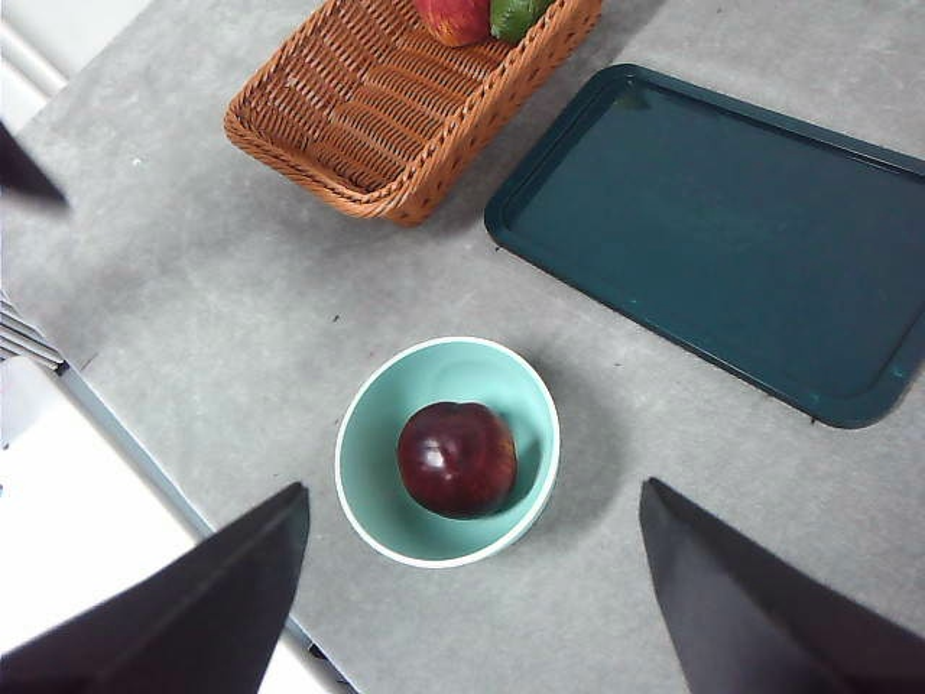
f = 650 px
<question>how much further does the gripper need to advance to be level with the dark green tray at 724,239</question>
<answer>0.280 metres</answer>
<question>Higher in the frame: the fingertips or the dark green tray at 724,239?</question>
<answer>The dark green tray at 724,239</answer>
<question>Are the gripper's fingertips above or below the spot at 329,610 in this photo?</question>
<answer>Above</answer>
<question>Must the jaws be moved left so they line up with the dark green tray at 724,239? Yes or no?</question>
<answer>No</answer>
